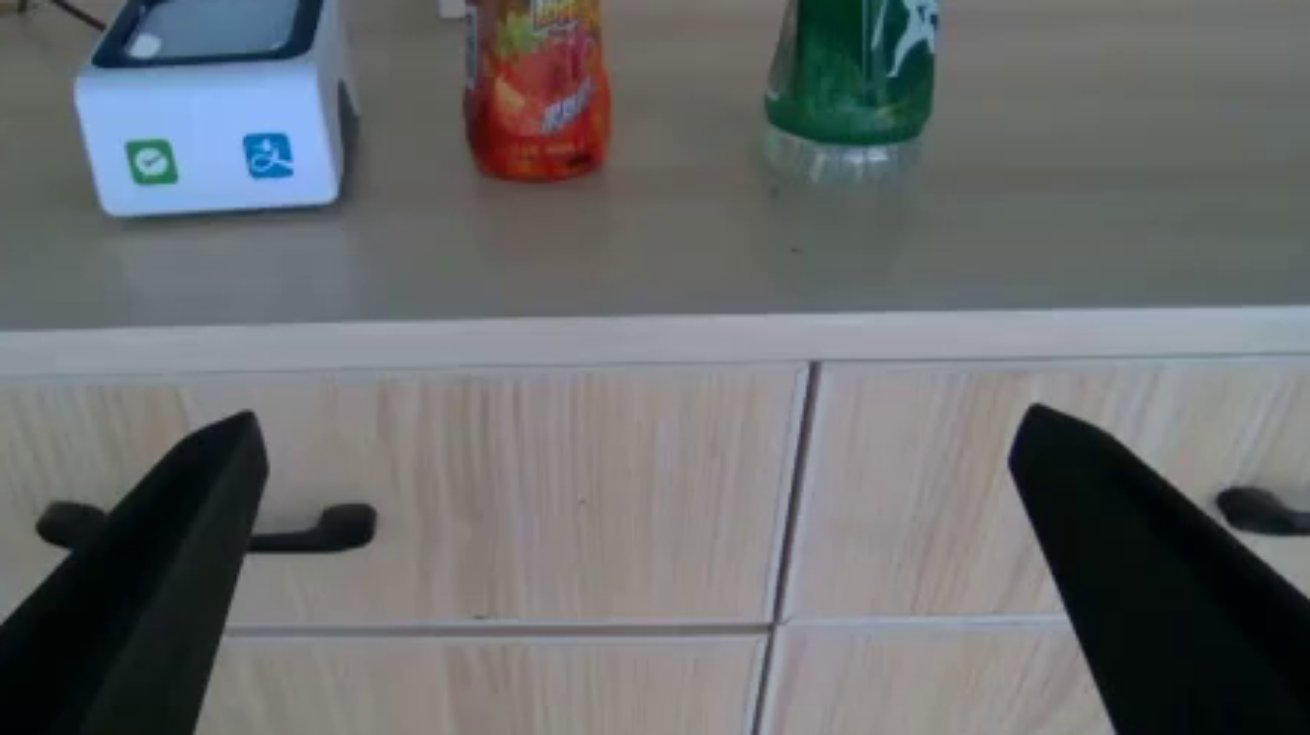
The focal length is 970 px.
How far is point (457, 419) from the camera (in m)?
0.33
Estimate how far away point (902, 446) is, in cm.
34.0
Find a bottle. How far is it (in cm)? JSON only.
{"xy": [534, 22], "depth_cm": 35.6}
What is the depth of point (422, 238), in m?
0.37
